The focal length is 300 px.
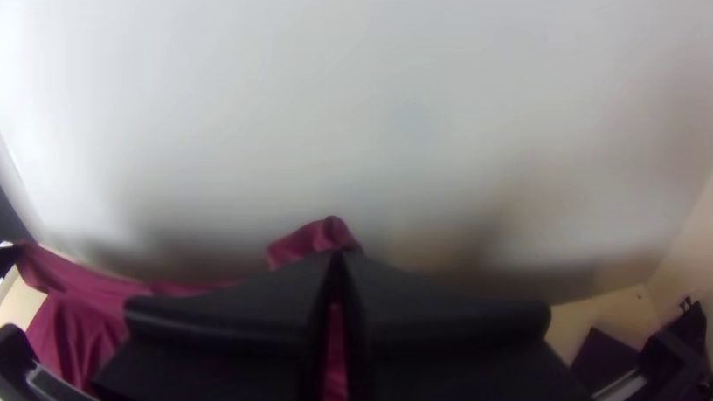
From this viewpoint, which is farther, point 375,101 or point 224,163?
point 224,163

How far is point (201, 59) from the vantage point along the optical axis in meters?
0.266

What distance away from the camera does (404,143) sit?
30.8 cm

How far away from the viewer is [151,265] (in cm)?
53.3

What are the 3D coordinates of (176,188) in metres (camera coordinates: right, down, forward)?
(-0.264, -0.014, 0.385)

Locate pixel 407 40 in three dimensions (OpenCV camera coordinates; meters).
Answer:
(0.048, -0.144, 0.242)

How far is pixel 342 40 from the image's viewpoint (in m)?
0.248

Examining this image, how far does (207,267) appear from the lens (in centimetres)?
49.1

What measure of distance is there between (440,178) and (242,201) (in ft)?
0.835

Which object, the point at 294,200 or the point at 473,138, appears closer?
the point at 473,138

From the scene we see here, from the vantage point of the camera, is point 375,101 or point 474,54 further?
point 375,101

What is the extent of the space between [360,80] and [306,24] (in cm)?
7.6

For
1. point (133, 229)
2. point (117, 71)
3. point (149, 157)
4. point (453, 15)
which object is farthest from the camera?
point (133, 229)

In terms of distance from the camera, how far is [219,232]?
1.404 feet

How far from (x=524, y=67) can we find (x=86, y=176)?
2.360ft

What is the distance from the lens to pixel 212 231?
42.8cm

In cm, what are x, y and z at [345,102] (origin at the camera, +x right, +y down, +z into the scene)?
(-1.0, -9.7, 28.6)

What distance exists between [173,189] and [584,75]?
55.2 centimetres

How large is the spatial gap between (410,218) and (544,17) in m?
0.279

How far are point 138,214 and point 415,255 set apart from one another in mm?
476

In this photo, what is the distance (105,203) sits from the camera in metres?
0.440

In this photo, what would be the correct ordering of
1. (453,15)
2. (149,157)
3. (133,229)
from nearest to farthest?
1. (453,15)
2. (149,157)
3. (133,229)

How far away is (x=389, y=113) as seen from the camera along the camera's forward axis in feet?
0.947
